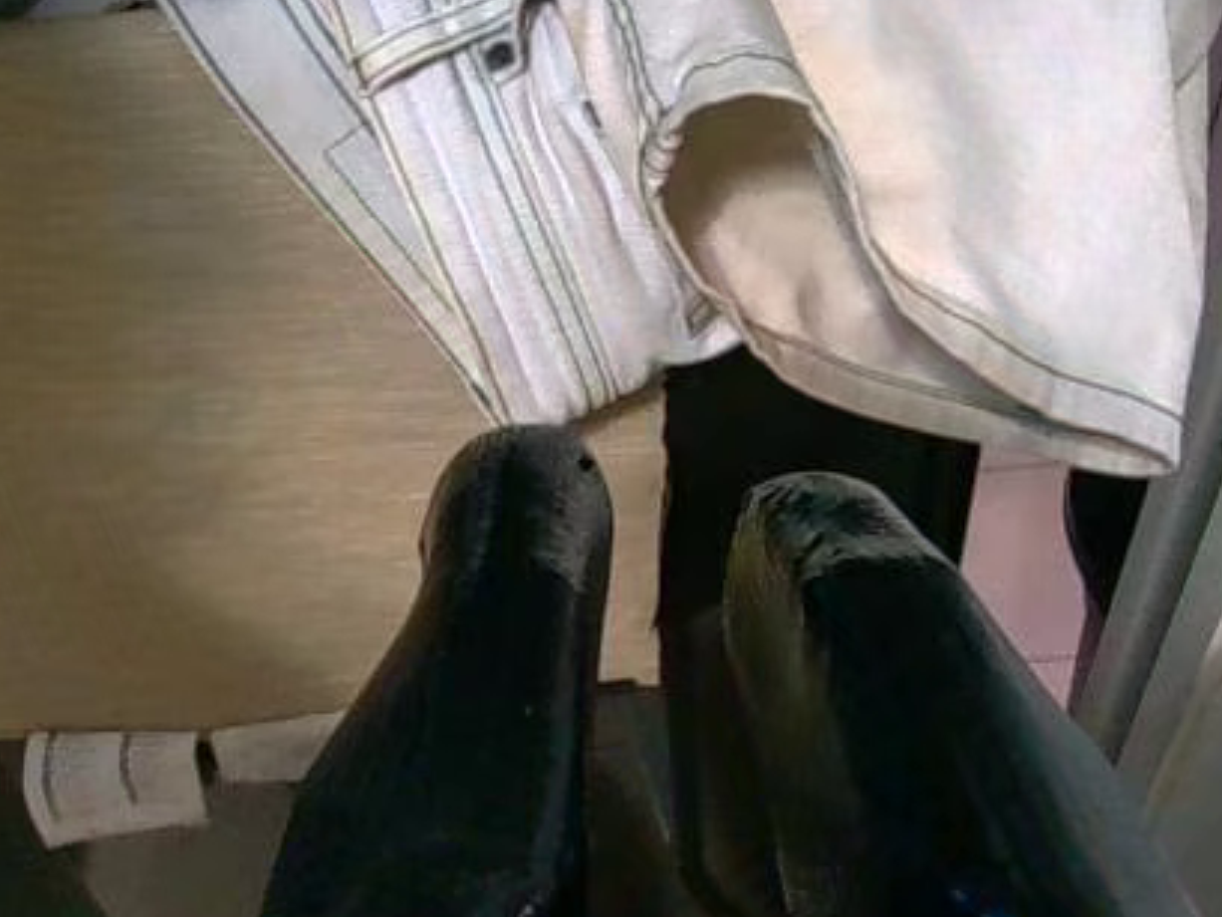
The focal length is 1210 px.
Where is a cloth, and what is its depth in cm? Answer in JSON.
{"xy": [784, 31], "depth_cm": 30.2}
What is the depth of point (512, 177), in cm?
33.3
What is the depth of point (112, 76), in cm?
35.0
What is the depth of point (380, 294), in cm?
38.5
